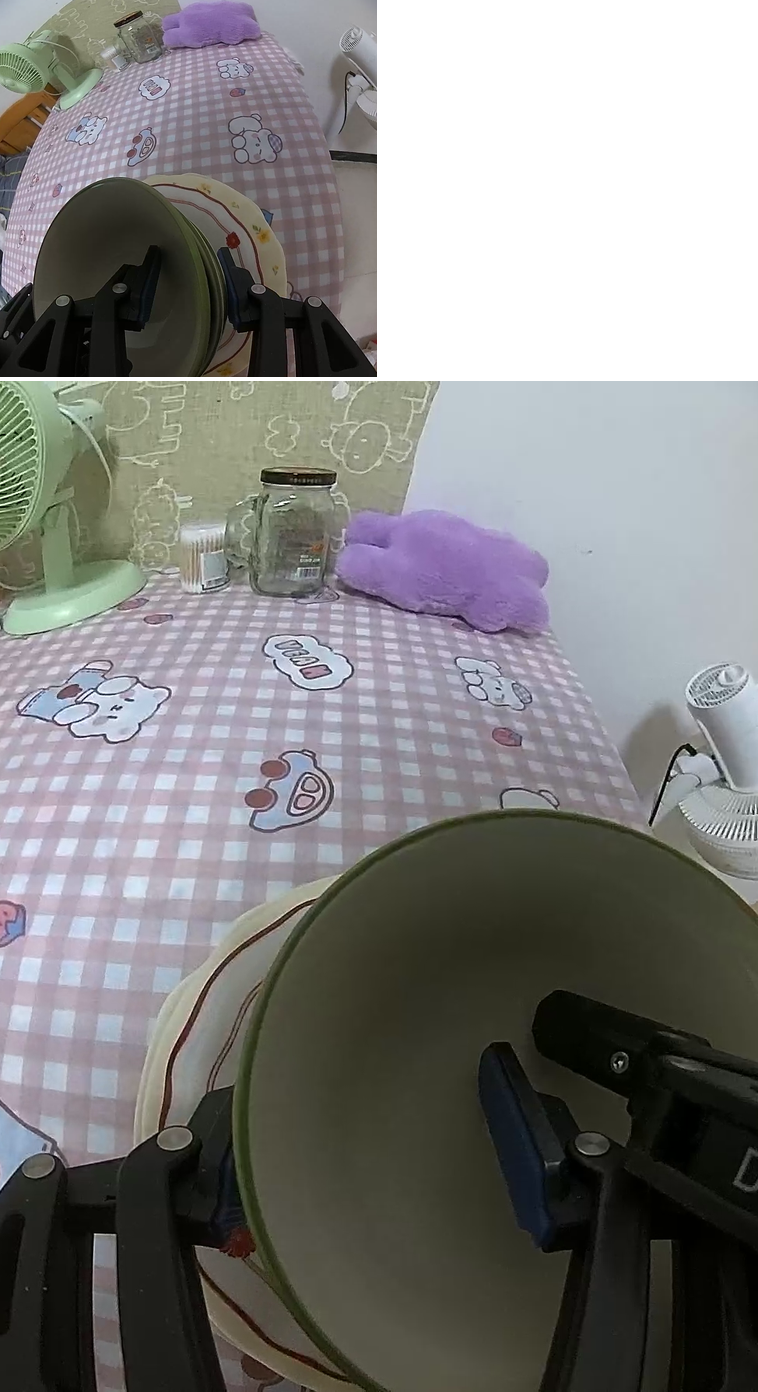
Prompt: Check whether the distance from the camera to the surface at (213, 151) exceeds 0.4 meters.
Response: No

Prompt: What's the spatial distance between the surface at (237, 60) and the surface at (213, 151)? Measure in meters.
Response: 0.229

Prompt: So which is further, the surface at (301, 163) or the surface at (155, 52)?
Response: surface at (155, 52)

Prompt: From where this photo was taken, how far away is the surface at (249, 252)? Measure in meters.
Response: 0.131

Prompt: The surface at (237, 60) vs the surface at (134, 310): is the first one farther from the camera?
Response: Yes

